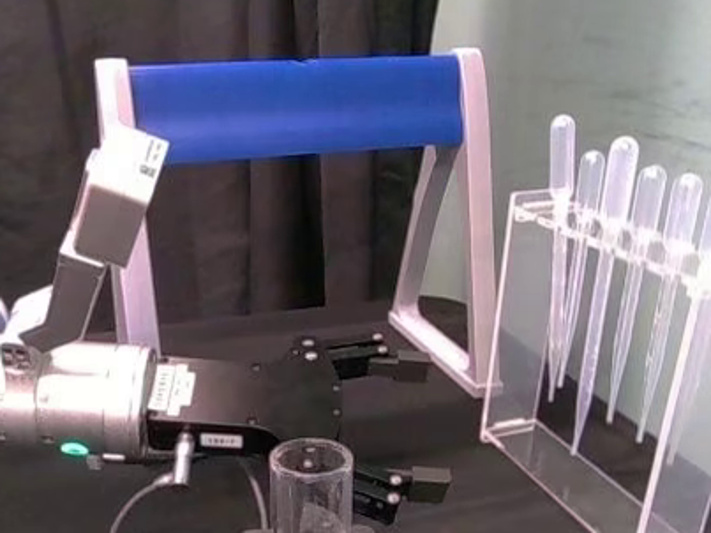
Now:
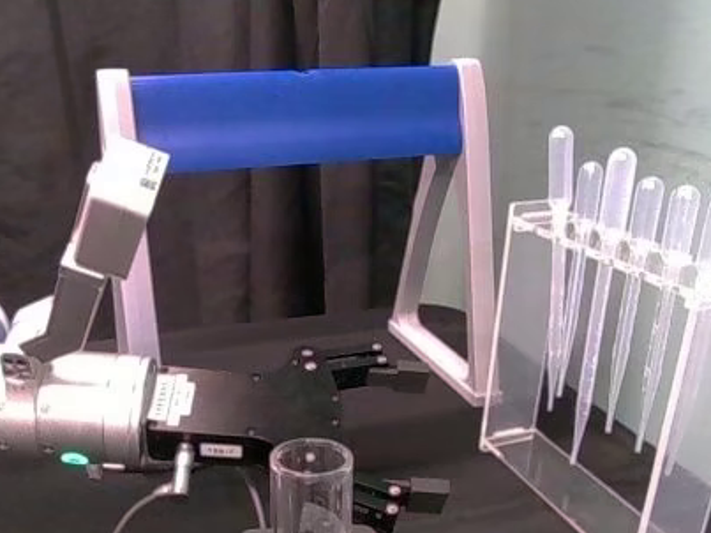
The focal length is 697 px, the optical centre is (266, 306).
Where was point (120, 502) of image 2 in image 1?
[121, 492]
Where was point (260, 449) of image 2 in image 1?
[260, 438]
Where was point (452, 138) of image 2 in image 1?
[453, 128]
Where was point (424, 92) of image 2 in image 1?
[424, 82]
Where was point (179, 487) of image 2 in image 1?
[179, 477]
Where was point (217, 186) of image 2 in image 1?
[217, 178]
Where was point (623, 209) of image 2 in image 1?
[625, 198]
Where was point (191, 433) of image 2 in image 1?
[191, 423]
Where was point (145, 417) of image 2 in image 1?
[145, 407]
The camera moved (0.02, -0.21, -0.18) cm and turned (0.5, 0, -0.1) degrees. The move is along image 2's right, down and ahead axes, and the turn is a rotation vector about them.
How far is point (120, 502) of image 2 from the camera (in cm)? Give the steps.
Match in image 1: (121, 492)
Lens distortion: small
With the camera's turn undone = (121, 492) rotated by (-0.5, 0, 0.1) degrees = (120, 498)
Parallax in y = 498 − 502 = -4 px, too small to triangulate
Depth by eye ≈ 48.1 cm
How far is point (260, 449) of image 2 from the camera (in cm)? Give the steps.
Match in image 1: (260, 438)
Lens distortion: small
With the camera's turn undone = (260, 438) rotated by (-0.5, 0, 0.1) degrees = (260, 444)
Parallax in y = 444 − 449 = -5 px, too small to triangulate
Depth by eye ≈ 34.3 cm
